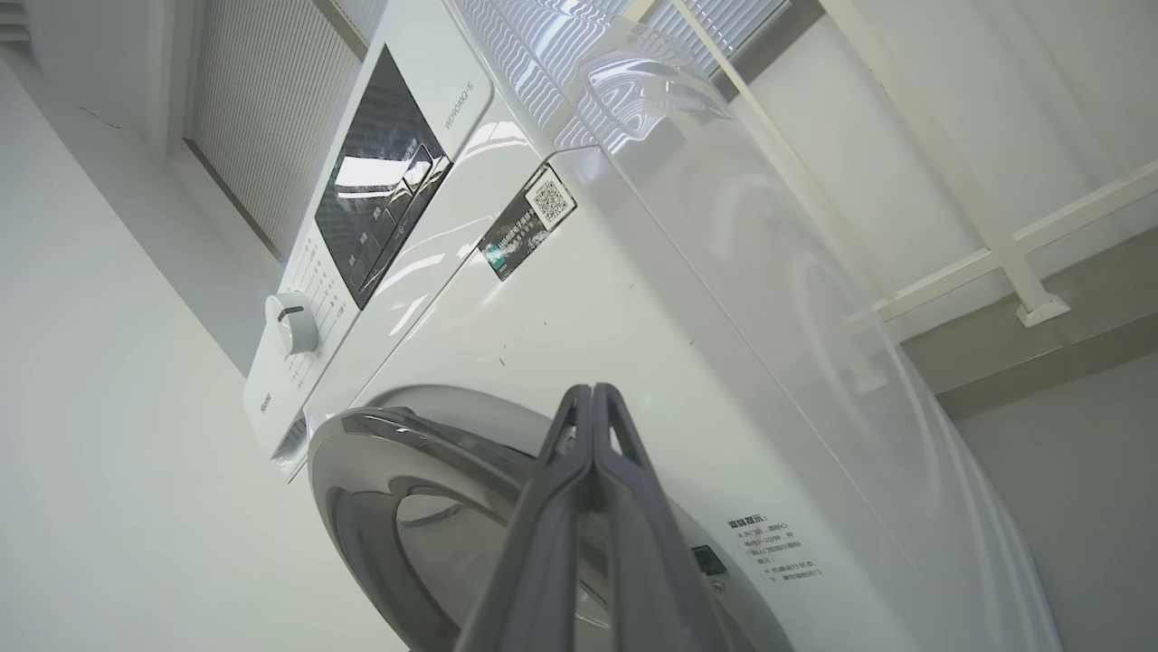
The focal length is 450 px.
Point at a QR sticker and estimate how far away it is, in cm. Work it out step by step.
Position in the image: (548, 197)
Edge pixels: (536, 181), (562, 218)
Apparent span = √((562 − 536)² + (218 − 181)²) = 45 px
Real span ≈ 2.2 cm
Distance from the camera = focal length × real span / apparent span = 450 × 2.2 / 45 = 22.0 cm
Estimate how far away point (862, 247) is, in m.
0.929
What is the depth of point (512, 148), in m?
0.224
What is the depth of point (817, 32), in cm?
83.3
